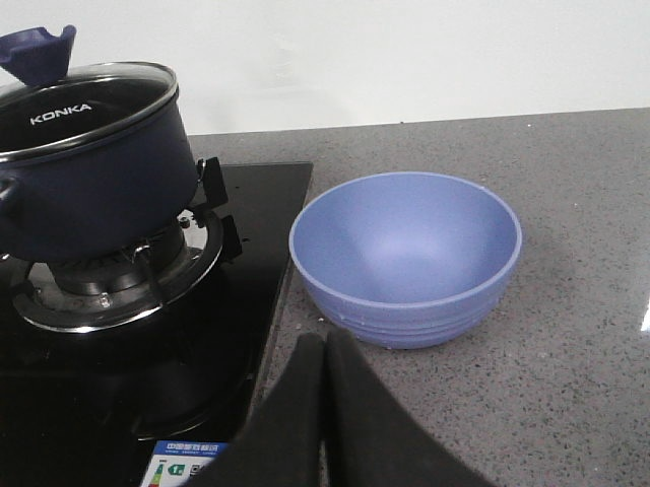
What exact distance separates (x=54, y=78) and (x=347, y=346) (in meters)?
0.34

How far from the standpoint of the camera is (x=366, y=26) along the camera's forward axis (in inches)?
22.33

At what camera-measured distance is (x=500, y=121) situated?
0.60 meters

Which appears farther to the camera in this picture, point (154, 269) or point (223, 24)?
point (223, 24)

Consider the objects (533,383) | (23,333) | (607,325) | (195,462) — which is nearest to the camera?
(195,462)

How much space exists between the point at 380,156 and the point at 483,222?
231mm

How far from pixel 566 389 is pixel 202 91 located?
0.52 meters

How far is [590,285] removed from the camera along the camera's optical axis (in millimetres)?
369

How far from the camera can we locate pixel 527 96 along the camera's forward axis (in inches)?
23.57

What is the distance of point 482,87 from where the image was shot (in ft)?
1.96

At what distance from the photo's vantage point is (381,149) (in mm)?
579

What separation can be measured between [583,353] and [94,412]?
0.32 metres

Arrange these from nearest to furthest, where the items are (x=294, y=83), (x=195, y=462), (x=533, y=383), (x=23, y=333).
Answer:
(x=195, y=462) → (x=533, y=383) → (x=23, y=333) → (x=294, y=83)

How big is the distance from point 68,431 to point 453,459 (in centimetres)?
31.6

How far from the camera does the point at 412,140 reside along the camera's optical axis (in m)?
0.59

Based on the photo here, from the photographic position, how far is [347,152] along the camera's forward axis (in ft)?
1.91

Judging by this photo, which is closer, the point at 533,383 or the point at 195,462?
the point at 195,462

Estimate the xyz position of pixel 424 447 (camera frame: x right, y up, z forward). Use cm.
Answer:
(1.3, -3.0, 6.9)

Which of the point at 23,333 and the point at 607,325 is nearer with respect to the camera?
the point at 607,325

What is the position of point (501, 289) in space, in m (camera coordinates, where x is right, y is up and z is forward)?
(0.101, -0.033, 0.292)

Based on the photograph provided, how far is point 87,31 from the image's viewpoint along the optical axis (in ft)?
1.96

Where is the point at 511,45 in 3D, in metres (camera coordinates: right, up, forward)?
(0.206, 0.212, 0.565)

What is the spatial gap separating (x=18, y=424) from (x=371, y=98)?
48.4 centimetres
